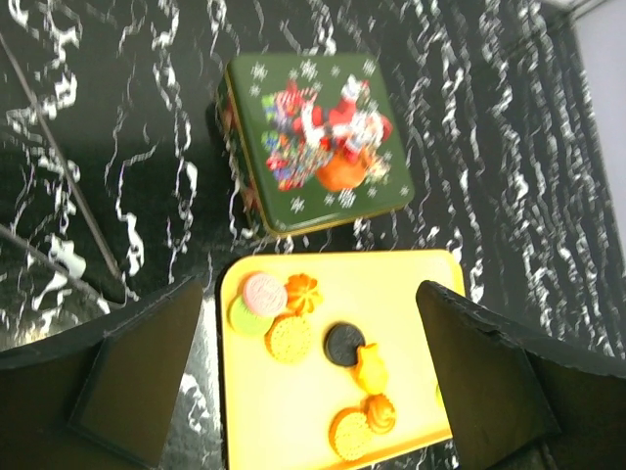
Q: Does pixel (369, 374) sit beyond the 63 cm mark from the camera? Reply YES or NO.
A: NO
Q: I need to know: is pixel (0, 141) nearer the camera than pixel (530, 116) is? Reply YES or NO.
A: YES
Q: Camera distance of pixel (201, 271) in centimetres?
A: 35.8
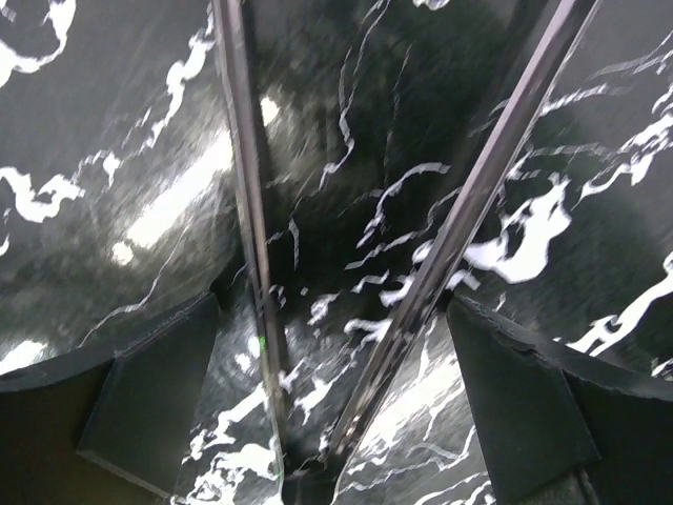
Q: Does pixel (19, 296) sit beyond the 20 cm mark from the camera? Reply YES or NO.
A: NO
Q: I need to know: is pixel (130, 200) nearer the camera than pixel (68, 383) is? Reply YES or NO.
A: NO
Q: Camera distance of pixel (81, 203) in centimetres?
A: 14.1
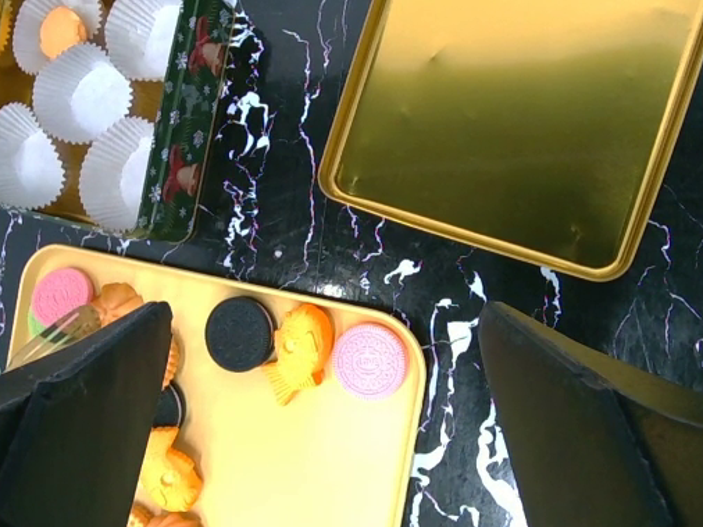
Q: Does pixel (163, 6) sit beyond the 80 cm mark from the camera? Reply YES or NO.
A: NO
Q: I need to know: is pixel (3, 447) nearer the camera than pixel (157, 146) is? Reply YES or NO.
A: YES
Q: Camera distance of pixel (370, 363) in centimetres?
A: 31.3
